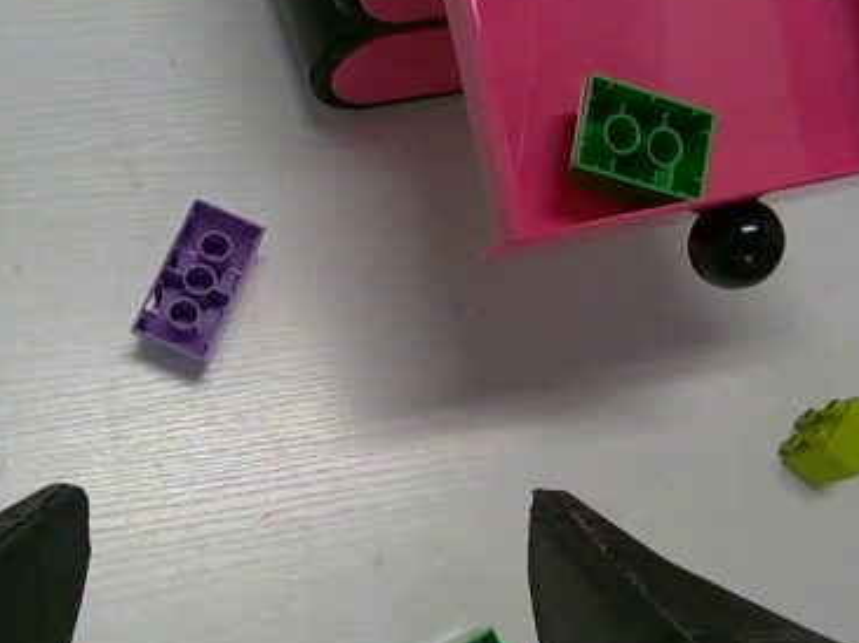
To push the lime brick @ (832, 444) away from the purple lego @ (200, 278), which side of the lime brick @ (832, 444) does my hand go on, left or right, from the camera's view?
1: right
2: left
2
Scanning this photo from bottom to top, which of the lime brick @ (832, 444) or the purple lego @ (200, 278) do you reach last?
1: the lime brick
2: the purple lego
2
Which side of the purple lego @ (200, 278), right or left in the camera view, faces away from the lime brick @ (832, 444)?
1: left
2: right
1
